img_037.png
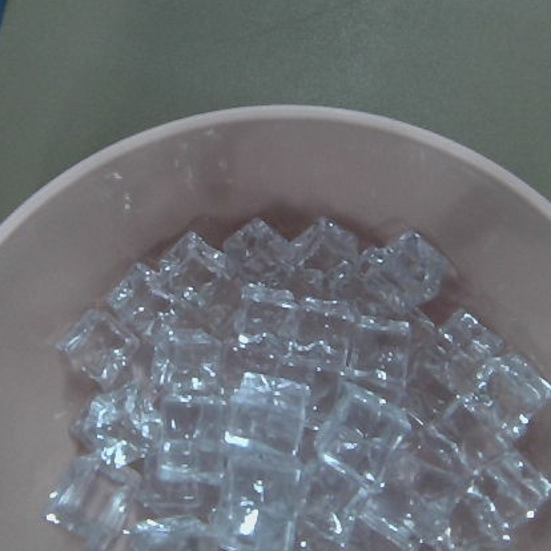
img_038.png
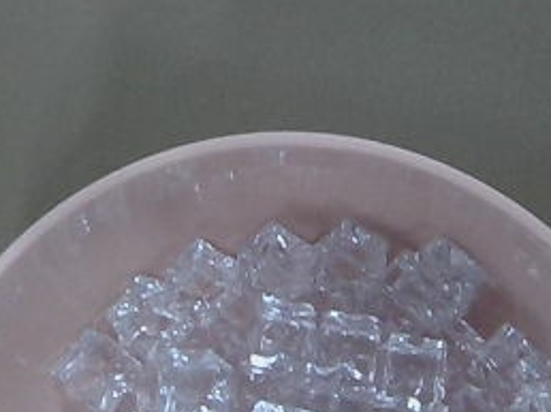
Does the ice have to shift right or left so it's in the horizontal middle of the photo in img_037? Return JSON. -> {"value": "left"}
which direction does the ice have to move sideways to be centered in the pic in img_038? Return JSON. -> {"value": "right"}
